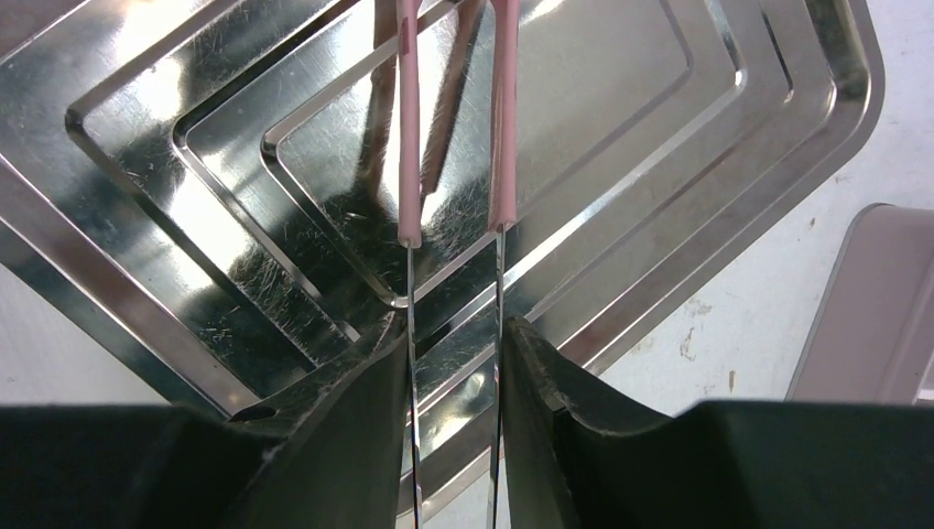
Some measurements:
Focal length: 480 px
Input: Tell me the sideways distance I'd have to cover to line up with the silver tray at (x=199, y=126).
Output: left: 9 centimetres
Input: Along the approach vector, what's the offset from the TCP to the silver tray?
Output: roughly 7 centimetres
